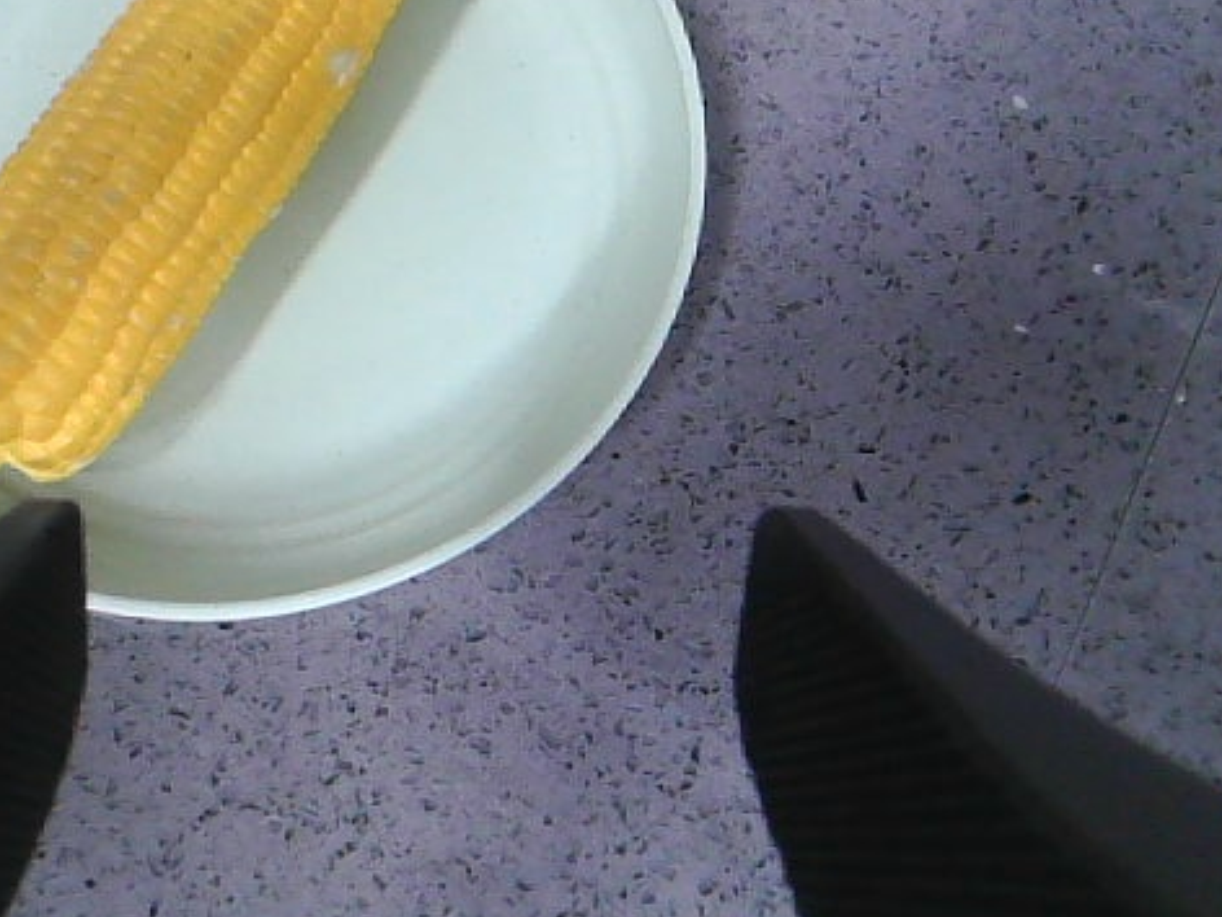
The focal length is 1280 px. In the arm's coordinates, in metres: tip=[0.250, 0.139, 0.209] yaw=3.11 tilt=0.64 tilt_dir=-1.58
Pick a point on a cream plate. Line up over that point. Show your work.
Cream plate: at (451, 312)
Going straight down, the gripper lands at: (418, 614)
Offset right in the image ≈ 0.006 m
Offset up in the image ≈ 0.062 m
Image right, in the arm's axes = (cos(yaw), sin(yaw)) = (cos(3.11), sin(3.11)) = (-1.000, 0.032)
Image up, in the arm's axes = (-sin(yaw), cos(yaw)) = (-0.032, -1.000)
Move = offset right × image right + offset up × image up = 0.006 × (-1.000, 0.032) + 0.062 × (-0.032, -1.000) = (-0.008, -0.062) m
New position = tip + move = (0.250, 0.139) + (-0.008, -0.062) = (0.242, 0.077) m
Distance to move = √((-0.008)² + (-0.062)²) = 0.063 m
Lined up to begin with (within 0.02 m)? 0.063 ≥ 0.02, so no
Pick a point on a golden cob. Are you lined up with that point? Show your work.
Golden cob: at (37, 332)
Going straight down, the gripper lands at: (418, 614)
Offset right in the image ≈ -0.067 m
Offset up in the image ≈ 0.046 m
Image right, in the arm's axes = (cos(yaw), sin(yaw)) = (cos(3.11), sin(3.11)) = (-1.000, 0.032)
Image up, in the arm's axes = (-sin(yaw), cos(yaw)) = (-0.032, -1.000)
Move = offset right × image right + offset up × image up = -0.067 × (-1.000, 0.032) + 0.046 × (-0.032, -1.000) = (0.066, -0.048) m
New position = tip + move = (0.250, 0.139) + (0.066, -0.048) = (0.316, 0.091) m
Distance to move = √(0.066² + (-0.048)²) = 0.082 m
Lined up (within 0.02 m)? 0.082 ≥ 0.02, so no
